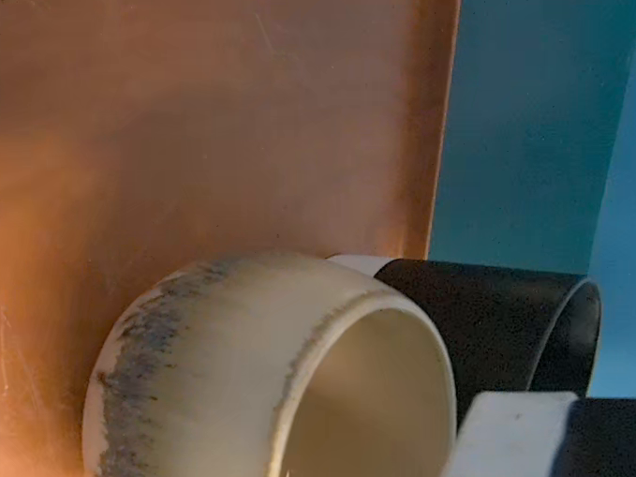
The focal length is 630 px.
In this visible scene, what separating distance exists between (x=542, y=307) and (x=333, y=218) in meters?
0.10

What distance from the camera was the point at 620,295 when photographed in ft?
2.25

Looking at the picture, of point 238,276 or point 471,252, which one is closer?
point 238,276

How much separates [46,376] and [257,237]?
0.327ft

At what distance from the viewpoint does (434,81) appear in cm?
33.0

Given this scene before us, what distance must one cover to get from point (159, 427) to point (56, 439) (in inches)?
2.08

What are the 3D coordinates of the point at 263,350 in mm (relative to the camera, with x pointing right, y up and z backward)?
(-14, -26, -152)

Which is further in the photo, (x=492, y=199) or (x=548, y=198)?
(x=548, y=198)

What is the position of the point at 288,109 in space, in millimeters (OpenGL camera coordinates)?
(-14, 44, -251)

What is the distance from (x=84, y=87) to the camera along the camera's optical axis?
175 millimetres

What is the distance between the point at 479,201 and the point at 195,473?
1.026 feet

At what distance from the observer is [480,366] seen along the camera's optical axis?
8.86 inches

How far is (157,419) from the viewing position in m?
0.15

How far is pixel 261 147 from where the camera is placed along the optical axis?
0.24 m

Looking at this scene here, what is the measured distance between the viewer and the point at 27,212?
164 millimetres

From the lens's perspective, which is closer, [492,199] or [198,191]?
[198,191]

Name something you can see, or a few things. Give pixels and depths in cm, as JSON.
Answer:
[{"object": "squat yellow-beige cup", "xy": [217, 439], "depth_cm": 14.6}, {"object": "black cup", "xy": [494, 321], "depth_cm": 23.2}]

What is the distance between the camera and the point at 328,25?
0.863ft
